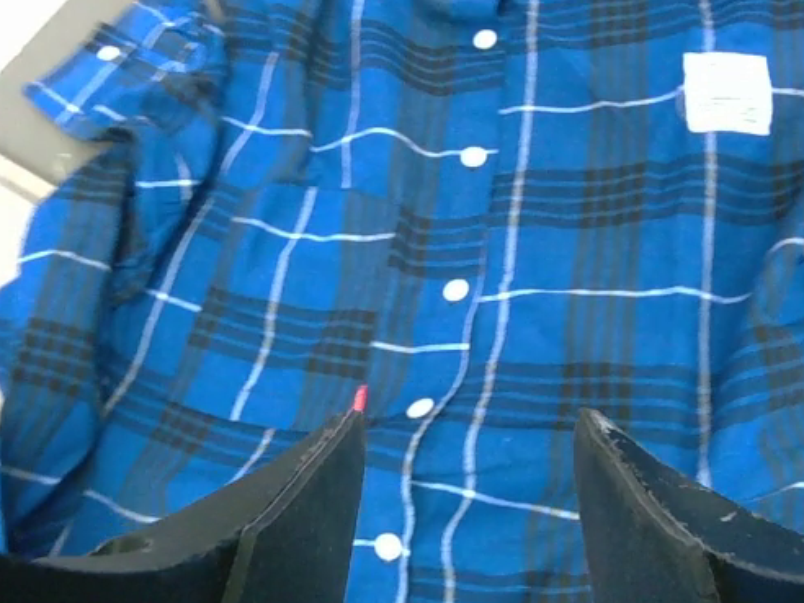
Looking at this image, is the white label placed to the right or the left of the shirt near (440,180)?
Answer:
Right.
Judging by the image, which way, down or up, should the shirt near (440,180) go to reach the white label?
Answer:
Up.
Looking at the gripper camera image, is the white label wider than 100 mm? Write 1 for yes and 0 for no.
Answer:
0
